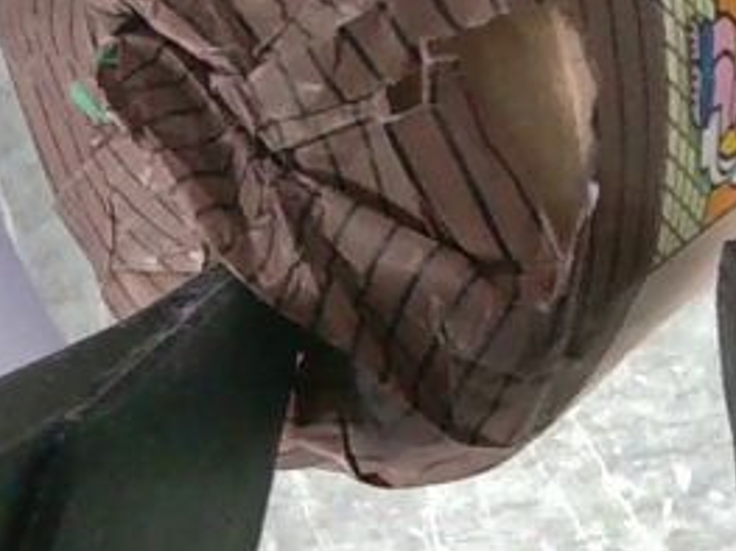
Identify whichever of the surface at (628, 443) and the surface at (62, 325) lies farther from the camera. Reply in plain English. Probably the surface at (62, 325).
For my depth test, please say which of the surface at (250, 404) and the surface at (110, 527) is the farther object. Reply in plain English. The farther one is the surface at (250, 404).
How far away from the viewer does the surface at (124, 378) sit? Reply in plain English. About 10.1 cm from the camera.
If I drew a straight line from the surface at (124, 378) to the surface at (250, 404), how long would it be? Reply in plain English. I'd say 3.1 cm.
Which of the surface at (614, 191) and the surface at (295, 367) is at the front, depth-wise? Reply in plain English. The surface at (614, 191), it seems.
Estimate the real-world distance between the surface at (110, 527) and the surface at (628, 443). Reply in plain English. ~21.7 cm
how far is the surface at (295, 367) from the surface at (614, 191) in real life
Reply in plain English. Somewhere around 4.8 cm.
